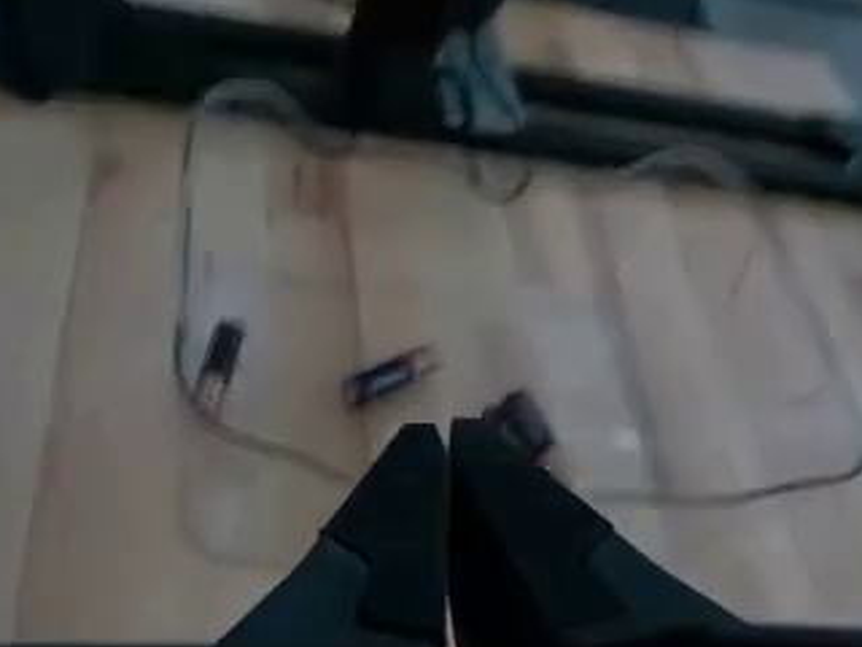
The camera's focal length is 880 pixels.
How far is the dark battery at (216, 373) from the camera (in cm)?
40.2
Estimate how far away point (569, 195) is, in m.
0.534
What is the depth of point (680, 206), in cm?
55.2
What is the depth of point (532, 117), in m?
0.555
